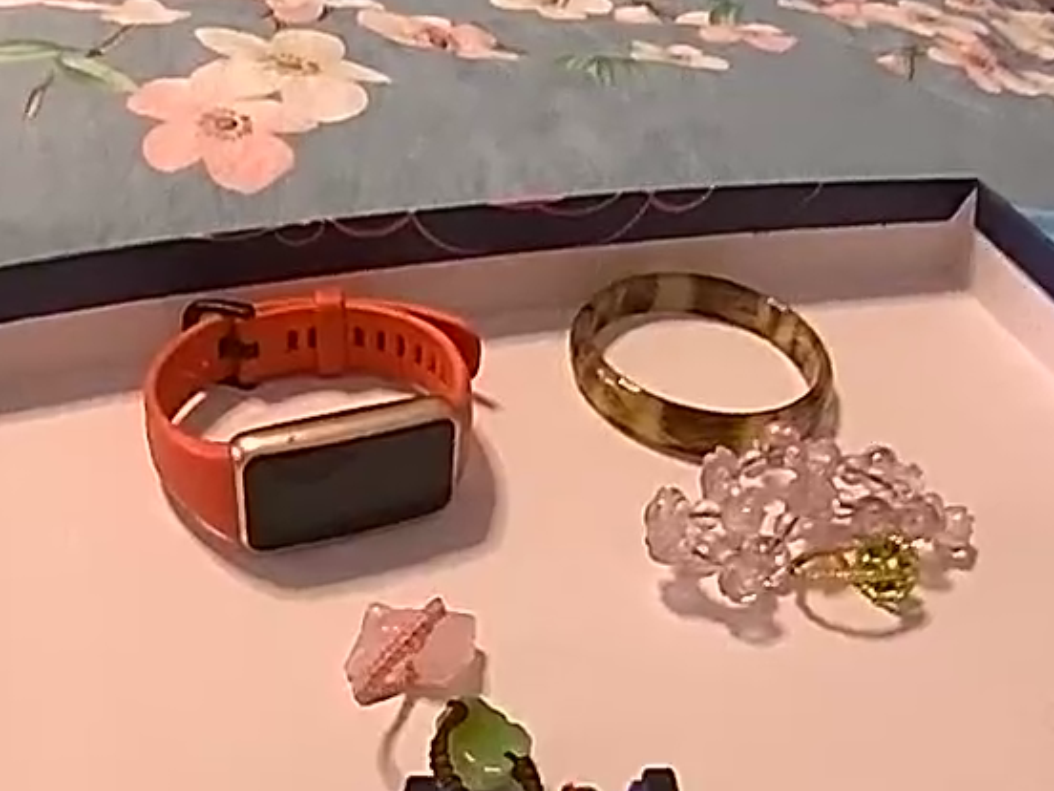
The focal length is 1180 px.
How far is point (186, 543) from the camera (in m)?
0.216
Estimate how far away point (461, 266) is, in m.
0.267
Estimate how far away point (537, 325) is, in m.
0.276
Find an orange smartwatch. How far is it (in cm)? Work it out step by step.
Position in the image: (377, 465)
Edge pixels: (147, 433), (468, 406)
Size in pixels = sqrt((468 - 147)^2 + (433 - 406)^2) = 322 px
Real size ≈ 6.0 cm
Depth = focal length * real size / size in pixels = 1180 * 6.0 / 322 = 22.0 cm
